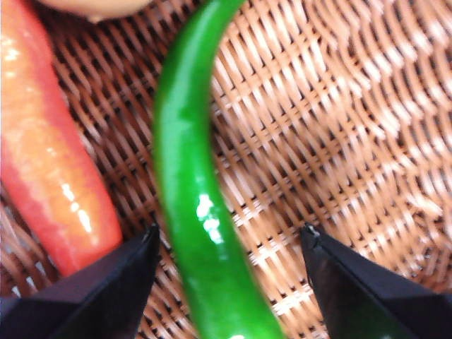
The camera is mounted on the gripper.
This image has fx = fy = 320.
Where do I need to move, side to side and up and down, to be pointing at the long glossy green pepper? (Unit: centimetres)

left by 0.0 cm and down by 0.6 cm

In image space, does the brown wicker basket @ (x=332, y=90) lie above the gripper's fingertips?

yes

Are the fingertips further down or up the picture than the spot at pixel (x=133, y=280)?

up

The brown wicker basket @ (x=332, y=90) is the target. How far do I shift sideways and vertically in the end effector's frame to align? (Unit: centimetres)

right by 4.3 cm and up by 5.6 cm

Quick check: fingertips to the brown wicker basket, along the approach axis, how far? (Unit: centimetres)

2.5 cm

